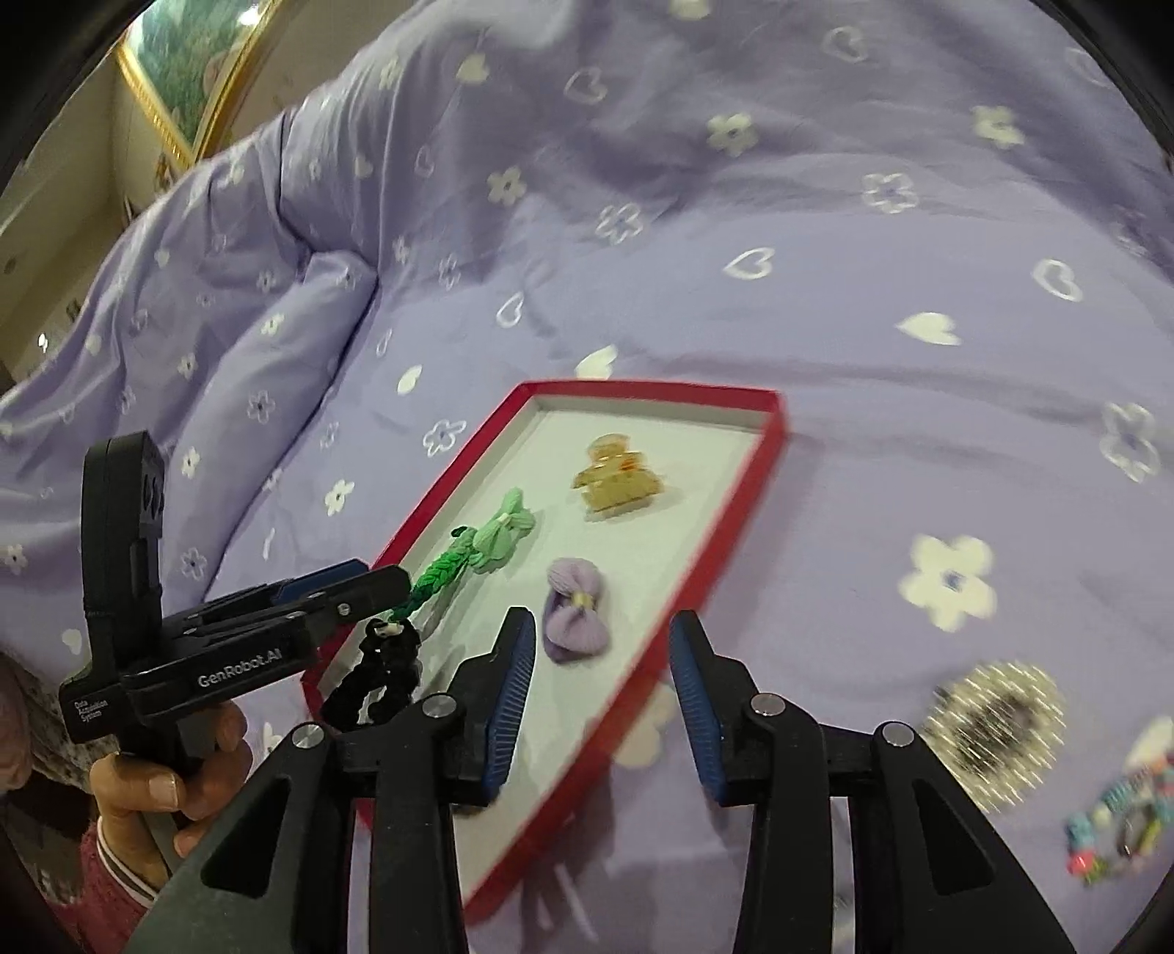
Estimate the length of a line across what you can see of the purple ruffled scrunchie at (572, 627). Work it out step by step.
Actual size ≈ 4.8 cm
Opposite edges: (565, 557), (578, 657)
Size in pixels = √((578 - 565)² + (657 - 557)²) = 101 px
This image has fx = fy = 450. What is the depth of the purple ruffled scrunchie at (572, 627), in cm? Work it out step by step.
Depth = focal length × actual size / size in pixels = 450 × 4.8 / 101 = 21.4 cm
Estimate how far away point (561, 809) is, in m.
0.146
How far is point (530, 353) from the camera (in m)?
0.387
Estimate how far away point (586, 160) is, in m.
0.342
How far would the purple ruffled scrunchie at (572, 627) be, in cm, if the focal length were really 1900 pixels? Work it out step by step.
Depth = focal length × actual size / size in pixels = 1900 × 4.8 / 101 = 90.3 cm
